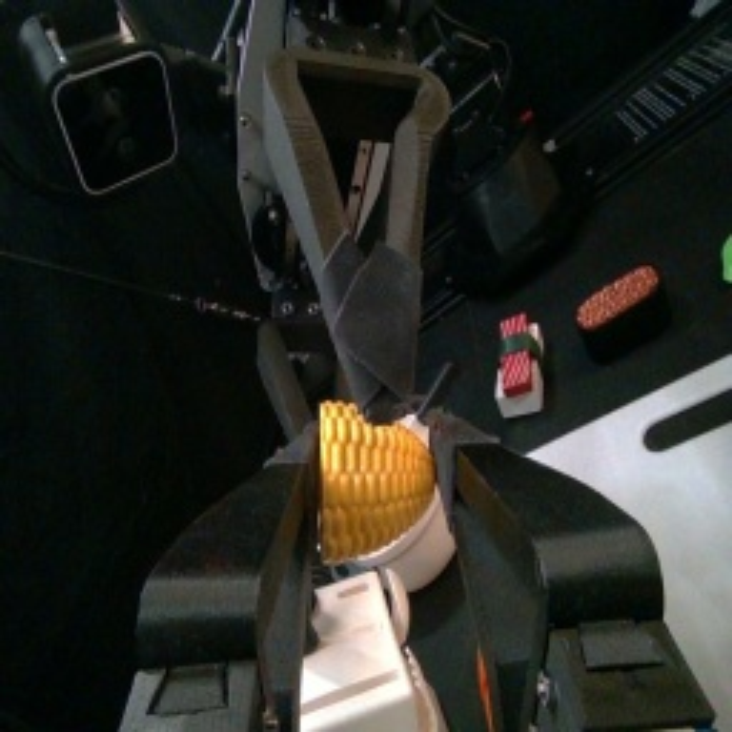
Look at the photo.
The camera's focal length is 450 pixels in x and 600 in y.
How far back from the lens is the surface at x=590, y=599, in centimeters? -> ~7 centimeters
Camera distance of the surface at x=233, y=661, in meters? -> ~0.07 meters
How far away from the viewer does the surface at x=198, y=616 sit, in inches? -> ~3 inches
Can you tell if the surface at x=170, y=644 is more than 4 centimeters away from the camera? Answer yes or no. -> yes
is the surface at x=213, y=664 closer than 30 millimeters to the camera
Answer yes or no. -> no
